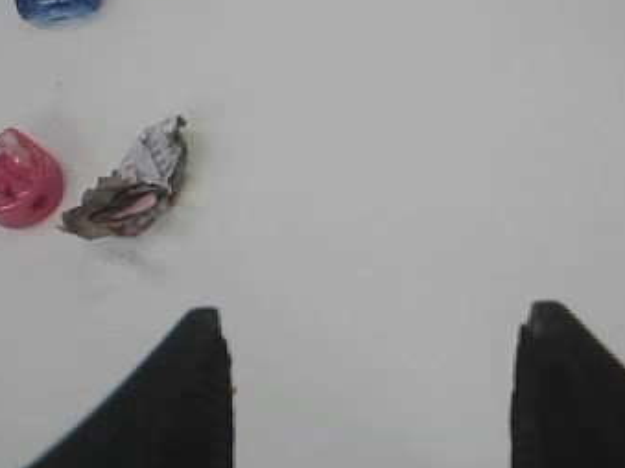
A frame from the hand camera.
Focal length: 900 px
Which way should the paper located at [128, 199] slide to get closer to the centre of the photo, right or left?
Answer:
right
Which side should I shove the pink sharpener from, right or left, so it slides out of the frame across the closer side edge?
Answer:
right
